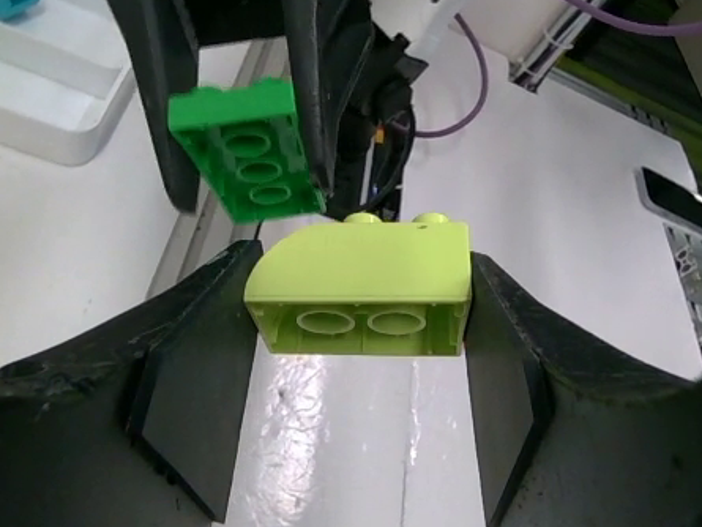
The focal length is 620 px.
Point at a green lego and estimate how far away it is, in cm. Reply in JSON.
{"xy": [238, 136], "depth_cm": 16.5}
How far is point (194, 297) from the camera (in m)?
0.107
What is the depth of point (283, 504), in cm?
39.6
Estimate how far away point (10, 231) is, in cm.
42.9
